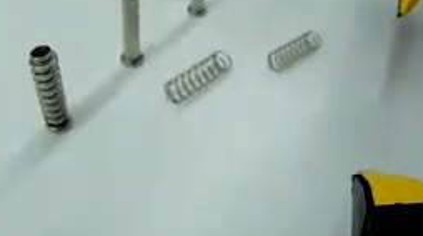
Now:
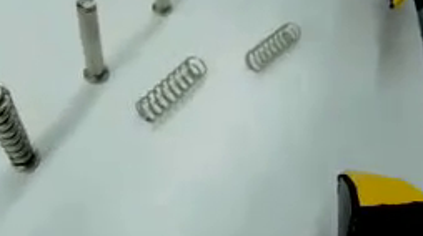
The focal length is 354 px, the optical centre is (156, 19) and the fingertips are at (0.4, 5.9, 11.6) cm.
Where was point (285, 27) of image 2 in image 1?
[307, 35]
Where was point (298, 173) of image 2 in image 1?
[313, 169]
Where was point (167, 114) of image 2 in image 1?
[192, 98]
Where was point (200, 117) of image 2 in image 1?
[223, 106]
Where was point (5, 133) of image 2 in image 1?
[46, 92]
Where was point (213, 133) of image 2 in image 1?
[233, 120]
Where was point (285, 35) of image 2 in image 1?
[306, 43]
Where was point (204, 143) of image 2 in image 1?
[223, 128]
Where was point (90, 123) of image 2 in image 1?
[122, 101]
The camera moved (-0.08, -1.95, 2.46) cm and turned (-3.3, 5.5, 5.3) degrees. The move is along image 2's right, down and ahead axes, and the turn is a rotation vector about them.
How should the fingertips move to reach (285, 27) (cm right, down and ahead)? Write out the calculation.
Same point in image 1: (307, 35)
Lens distortion: significant, but it mostly cancels in the depth
Corrected for the turn = (307, 35) rotated by (3.3, -5.5, -5.3) degrees = (268, 2)
Disparity in y = 2 − 27 = -25 px
Pixels from centre = 2 − 19 = -17 px
Depth = (focal length × move down − pixels from centre × move ahead) / disparity = (354 × (-1.95) − (-17) × 2.46) / (-25) = (-690.3 − (-41.82)) / (-25) = -648.48 / (-25) = 25.9 cm
Right of the camera ≈ 9.9 cm
Down from the camera ≈ 0.6 cm
Offset = (right, down, depth) − fingertips = (9.9, 0.6, 25.9) − (0.4, 5.9, 11.6) = (9.5, -5.3, 14.3) cm
If I closed now, would that point be between the fingertips? no
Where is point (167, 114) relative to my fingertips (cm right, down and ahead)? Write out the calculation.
Same point in image 1: (192, 98)
Lens distortion: small
Corrected for the turn = (192, 98) rotated by (3.3, -5.5, -5.3) degrees = (164, 74)
Disparity in y = 74 − 114 = -40 px
Pixels from centre = 74 − 19 = 55 px
Depth = (focal length × move down − pixels from centre × move ahead) / disparity = (354 × (-1.95) − 55 × 2.46) / (-40) = (-690.3 − 135.3) / (-40) = -825.6 / (-40) = 20.6 cm
Right of the camera ≈ 0.6 cm
Down from the camera ≈ 5.7 cm
Offset = (right, down, depth) − fingertips = (0.6, 5.7, 20.6) − (0.4, 5.9, 11.6) = (0.2, -0.2, 9.0) cm
If I closed now, would that point be between the fingertips? no
